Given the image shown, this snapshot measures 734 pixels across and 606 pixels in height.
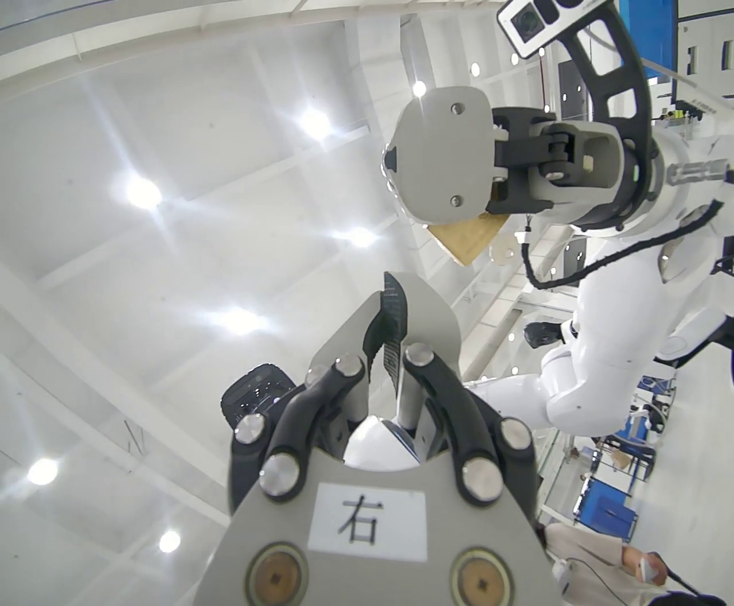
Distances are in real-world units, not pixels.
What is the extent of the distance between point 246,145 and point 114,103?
100.2 centimetres

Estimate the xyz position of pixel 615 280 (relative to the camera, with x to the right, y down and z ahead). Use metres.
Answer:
(0.283, -0.008, 0.305)

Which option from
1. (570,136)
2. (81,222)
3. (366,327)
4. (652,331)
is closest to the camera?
(366,327)

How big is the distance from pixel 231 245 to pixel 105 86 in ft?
4.827

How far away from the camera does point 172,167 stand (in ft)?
6.848

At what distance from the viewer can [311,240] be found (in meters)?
3.098

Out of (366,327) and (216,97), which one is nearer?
(366,327)

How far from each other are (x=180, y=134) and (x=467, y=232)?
281.4 cm

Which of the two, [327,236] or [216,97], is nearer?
[216,97]

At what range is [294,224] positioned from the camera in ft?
9.572

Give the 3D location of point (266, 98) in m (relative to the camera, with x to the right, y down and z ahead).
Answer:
(-0.986, -1.759, 2.436)

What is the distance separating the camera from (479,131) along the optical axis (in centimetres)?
13.6

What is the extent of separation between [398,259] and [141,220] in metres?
3.051

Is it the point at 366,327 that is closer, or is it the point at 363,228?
the point at 366,327

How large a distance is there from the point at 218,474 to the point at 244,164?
3.129m

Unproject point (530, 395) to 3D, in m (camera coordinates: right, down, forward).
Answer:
(0.269, 0.183, 0.452)

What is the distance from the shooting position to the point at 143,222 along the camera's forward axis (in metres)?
2.053

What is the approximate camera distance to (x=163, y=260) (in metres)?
2.228

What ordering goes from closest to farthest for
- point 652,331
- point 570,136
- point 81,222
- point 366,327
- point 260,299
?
point 366,327 < point 570,136 < point 652,331 < point 81,222 < point 260,299

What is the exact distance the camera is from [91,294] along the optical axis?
2.000m

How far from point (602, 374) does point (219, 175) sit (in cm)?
285.2

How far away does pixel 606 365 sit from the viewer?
1.099 feet

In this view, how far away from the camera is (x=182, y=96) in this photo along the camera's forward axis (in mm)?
2084
